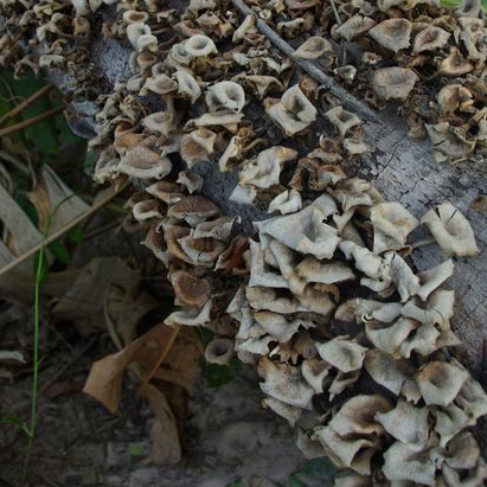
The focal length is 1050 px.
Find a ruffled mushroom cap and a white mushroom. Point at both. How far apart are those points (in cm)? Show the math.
Ruffled mushroom cap: pixel (305, 229), depth ≈ 66.6 cm
White mushroom: pixel (450, 230), depth ≈ 66.6 cm
Offset across the image ≈ 9.3 cm
Depth offset = 66.6 - 66.6 = 0.0 cm
Distance = √(offset across the image² + depth offset²) = √(9.3² + 0.0²) = 9.3 cm
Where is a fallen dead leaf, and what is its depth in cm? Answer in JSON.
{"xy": [152, 366], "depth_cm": 101.4}
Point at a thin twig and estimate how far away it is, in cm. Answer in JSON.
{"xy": [269, 32], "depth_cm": 75.5}
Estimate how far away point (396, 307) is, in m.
0.644
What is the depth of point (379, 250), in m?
0.657
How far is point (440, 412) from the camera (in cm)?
62.4
